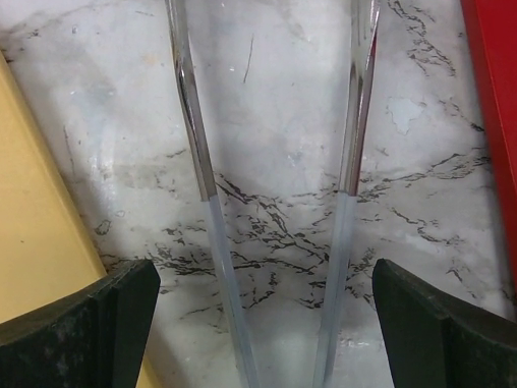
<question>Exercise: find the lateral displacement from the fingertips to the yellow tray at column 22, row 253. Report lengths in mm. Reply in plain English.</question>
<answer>The side offset from the fingertips to the yellow tray at column 22, row 253 works out to 100 mm to the left.</answer>
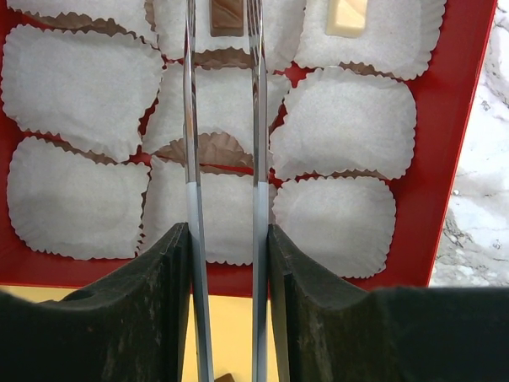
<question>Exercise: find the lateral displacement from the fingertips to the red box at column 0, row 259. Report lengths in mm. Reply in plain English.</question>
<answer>The side offset from the fingertips to the red box at column 0, row 259 works out to 131 mm to the left.</answer>
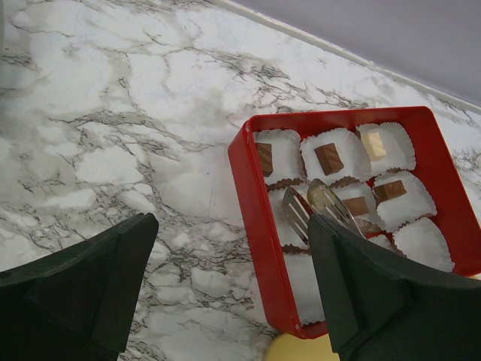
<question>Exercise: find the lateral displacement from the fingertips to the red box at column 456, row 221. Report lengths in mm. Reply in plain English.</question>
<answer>The side offset from the fingertips to the red box at column 456, row 221 works out to 259 mm to the right.</answer>
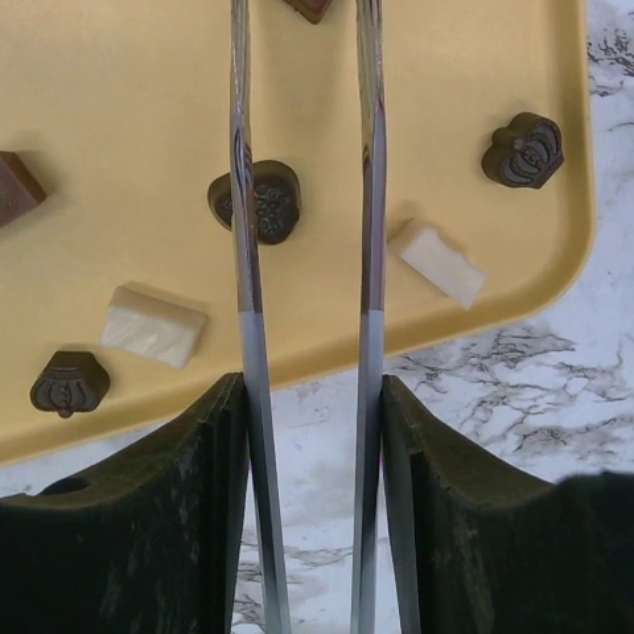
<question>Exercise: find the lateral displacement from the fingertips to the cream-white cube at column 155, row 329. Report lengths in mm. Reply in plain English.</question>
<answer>The side offset from the fingertips to the cream-white cube at column 155, row 329 works out to 61 mm to the left.</answer>
